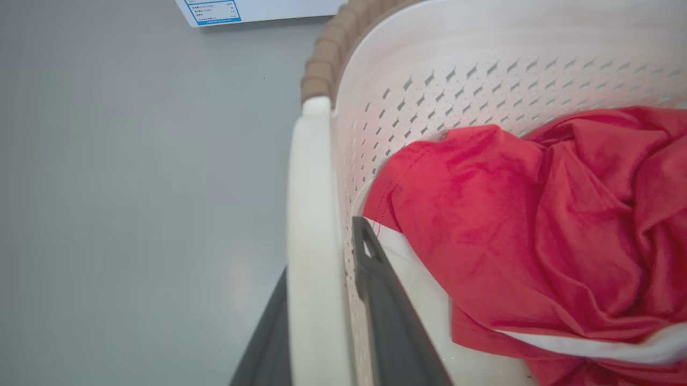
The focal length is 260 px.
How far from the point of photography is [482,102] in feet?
0.492

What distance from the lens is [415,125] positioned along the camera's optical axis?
0.505ft

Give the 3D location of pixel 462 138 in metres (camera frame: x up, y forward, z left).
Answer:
(0.030, 0.173, -0.082)

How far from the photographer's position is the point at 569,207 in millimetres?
153

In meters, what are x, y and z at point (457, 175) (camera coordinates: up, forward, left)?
(0.005, 0.182, -0.082)

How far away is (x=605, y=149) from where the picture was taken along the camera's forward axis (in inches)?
5.91

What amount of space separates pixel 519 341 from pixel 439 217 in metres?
0.089

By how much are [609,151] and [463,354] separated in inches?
6.11

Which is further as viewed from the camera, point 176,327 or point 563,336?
point 176,327

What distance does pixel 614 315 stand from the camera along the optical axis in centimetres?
13.7

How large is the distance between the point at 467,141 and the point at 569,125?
6.5 cm

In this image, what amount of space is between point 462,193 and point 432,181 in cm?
2.3

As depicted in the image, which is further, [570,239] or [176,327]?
[176,327]

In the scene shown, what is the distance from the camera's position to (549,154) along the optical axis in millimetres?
166

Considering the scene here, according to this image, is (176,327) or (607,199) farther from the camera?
(176,327)

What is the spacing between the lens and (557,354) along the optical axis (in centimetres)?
14.4

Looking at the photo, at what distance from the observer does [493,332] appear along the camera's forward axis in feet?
0.517

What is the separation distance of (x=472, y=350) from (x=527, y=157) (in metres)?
0.133

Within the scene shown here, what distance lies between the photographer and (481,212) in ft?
0.575

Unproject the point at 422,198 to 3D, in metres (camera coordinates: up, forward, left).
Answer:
(-0.010, 0.178, -0.056)

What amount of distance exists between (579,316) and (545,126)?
4.73 inches
